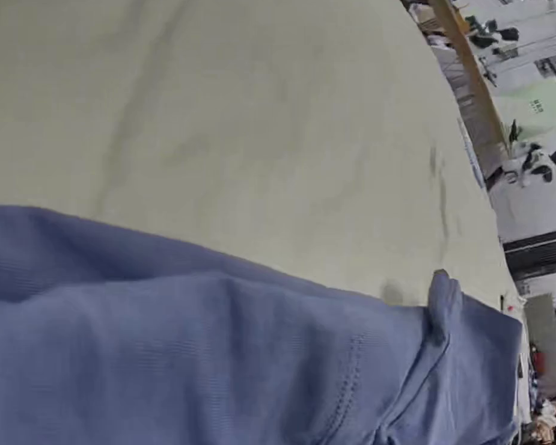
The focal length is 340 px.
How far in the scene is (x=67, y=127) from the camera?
0.100 meters

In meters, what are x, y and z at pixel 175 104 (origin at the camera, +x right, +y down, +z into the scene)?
(-0.045, -0.053, 0.145)

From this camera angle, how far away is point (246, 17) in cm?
22.8

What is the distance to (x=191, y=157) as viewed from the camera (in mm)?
145

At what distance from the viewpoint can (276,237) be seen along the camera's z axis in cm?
18.3

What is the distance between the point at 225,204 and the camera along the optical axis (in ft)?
0.513

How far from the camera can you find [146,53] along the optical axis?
13.8 cm

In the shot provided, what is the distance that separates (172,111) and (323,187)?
0.123m

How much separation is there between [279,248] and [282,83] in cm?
12.4

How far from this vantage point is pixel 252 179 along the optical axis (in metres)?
0.178

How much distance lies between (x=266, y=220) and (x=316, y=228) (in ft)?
0.156

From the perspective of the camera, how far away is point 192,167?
0.472 feet

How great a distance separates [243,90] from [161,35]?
59mm

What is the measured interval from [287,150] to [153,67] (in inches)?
3.87

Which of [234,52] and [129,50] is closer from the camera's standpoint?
[129,50]

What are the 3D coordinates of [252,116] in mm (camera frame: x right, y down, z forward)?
(-15, -61, 193)

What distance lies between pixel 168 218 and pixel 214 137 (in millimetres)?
52

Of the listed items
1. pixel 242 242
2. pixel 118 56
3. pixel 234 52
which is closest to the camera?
pixel 118 56

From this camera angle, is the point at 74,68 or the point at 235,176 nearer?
the point at 74,68

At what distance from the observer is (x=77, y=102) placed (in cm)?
10.5

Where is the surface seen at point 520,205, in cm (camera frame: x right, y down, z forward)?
(367.9, -48.2, 445.2)

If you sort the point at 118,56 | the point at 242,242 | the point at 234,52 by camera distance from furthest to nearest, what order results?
1. the point at 234,52
2. the point at 242,242
3. the point at 118,56
